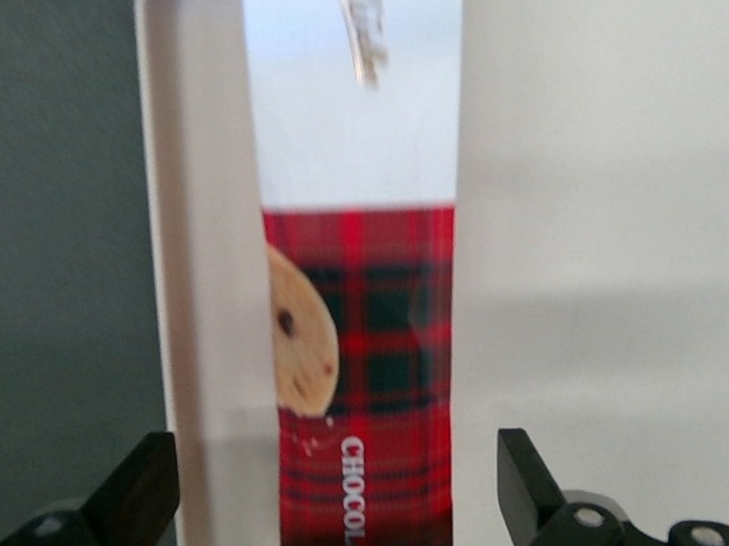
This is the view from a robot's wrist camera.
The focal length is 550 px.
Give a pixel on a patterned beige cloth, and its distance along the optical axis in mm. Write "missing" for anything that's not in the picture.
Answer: missing
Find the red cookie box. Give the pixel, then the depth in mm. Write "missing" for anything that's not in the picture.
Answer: column 360, row 263, 116mm
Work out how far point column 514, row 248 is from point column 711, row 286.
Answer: A string stretched from point column 514, row 248 to point column 711, row 286 would measure 81mm.
